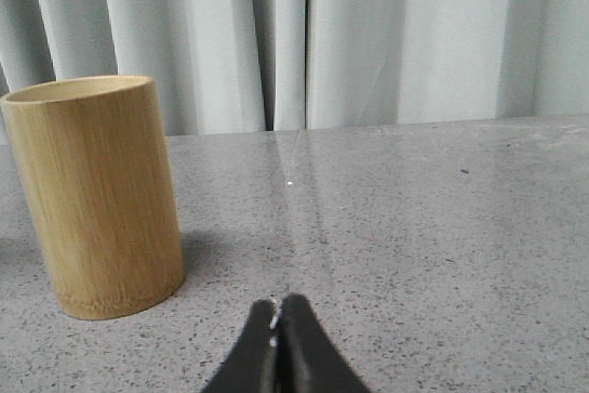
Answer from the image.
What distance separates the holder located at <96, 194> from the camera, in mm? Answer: approx. 279 millimeters
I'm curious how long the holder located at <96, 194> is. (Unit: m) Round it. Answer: approx. 0.15 meters
